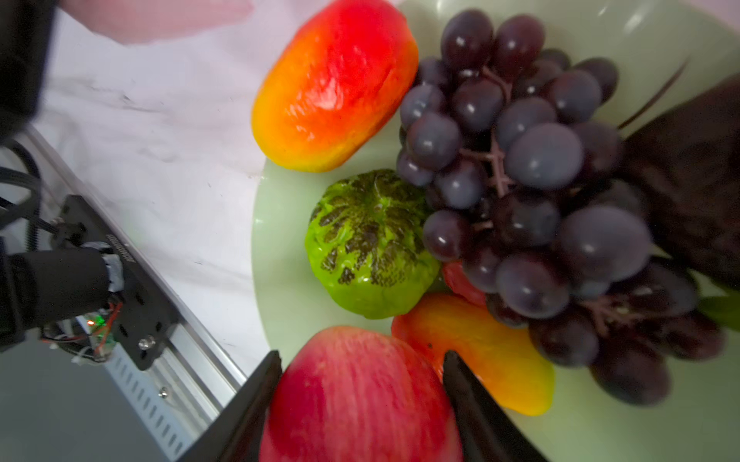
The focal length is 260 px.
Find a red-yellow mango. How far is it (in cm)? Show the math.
Pixel: (336, 84)
Edges: (285, 49), (387, 122)
Size in pixels = sqrt((387 - 285)^2 + (122 - 49)^2) = 125 px
True size ≈ 4.6 cm
Depth = focal length * true size / size in pixels = 260 * 4.6 / 125 = 9.6 cm
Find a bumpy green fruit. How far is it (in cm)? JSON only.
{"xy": [368, 243], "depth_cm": 11.4}
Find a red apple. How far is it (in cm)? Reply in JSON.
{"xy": [357, 399], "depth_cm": 6.8}
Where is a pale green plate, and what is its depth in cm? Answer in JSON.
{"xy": [280, 223], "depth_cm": 14.6}
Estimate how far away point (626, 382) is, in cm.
7.7
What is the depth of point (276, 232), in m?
0.146
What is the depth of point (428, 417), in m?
0.068
